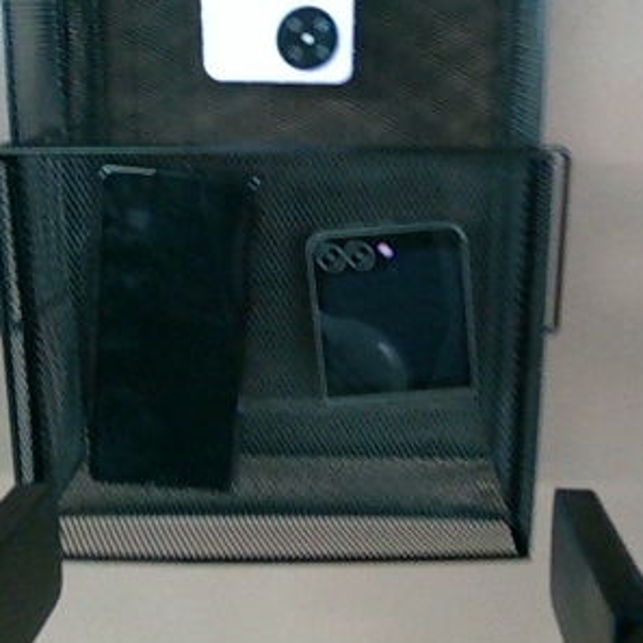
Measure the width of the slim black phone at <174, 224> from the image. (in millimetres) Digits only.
69
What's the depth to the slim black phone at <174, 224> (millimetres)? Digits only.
377
